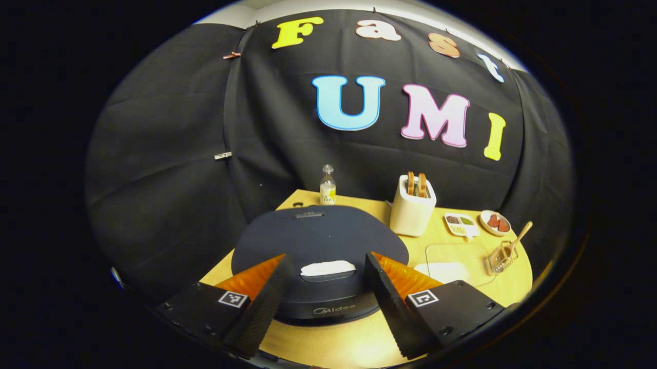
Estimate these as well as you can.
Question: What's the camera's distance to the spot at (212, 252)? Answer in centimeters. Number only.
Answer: 67.0

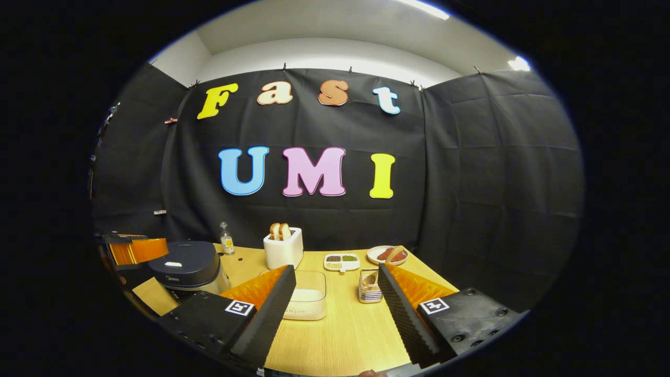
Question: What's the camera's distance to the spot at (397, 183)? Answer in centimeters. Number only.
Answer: 108.6

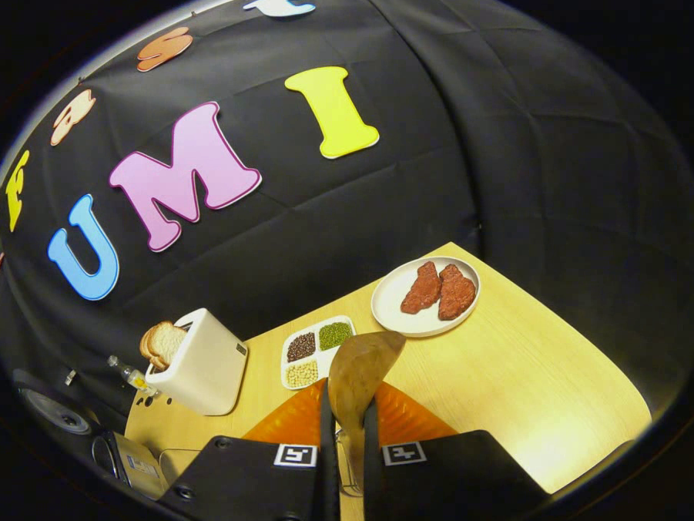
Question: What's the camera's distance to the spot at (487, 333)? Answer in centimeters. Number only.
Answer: 31.3

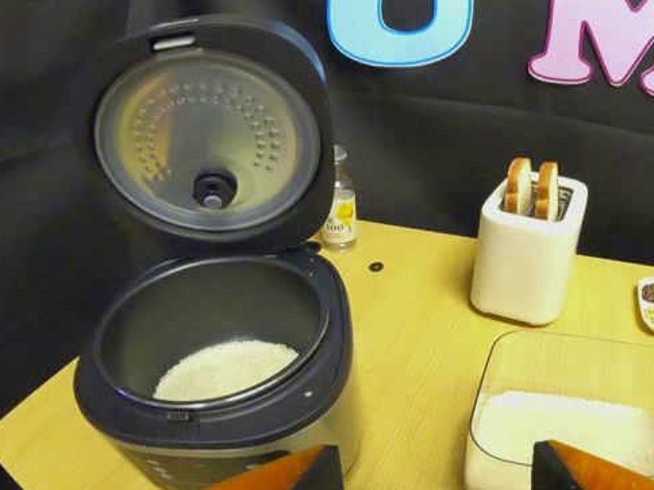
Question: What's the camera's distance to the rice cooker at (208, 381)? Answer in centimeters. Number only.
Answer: 38.6

